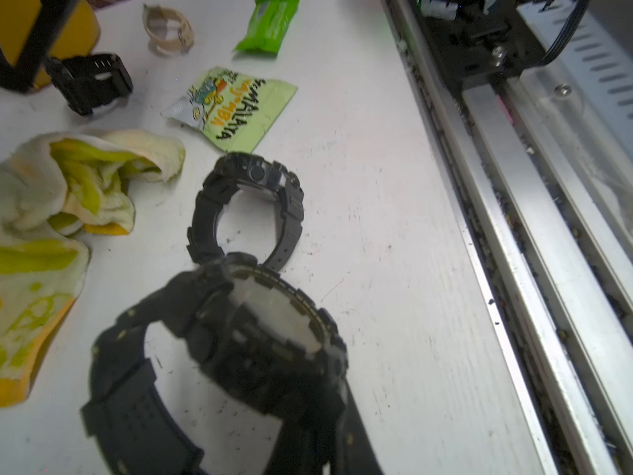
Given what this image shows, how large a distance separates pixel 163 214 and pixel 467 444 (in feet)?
0.86

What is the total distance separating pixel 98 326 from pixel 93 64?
26.7 cm

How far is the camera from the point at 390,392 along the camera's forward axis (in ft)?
0.48

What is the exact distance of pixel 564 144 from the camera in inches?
6.87

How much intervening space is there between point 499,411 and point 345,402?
0.355ft

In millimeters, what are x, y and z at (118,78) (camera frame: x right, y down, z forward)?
(-219, -164, 293)

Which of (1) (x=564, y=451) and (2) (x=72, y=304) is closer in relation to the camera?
(1) (x=564, y=451)

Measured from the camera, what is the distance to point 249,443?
0.15 m

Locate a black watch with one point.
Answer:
(229, 350)

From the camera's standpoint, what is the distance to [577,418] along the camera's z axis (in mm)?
125

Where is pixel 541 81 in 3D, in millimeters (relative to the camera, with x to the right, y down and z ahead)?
(170, -111, 196)

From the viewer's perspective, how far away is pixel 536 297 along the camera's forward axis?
0.15 m

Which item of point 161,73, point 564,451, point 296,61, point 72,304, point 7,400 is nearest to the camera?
point 564,451

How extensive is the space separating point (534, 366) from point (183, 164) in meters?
0.30

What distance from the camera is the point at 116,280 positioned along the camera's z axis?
222 millimetres

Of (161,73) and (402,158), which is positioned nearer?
(402,158)

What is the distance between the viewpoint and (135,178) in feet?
0.81

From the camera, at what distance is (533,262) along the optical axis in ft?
0.52
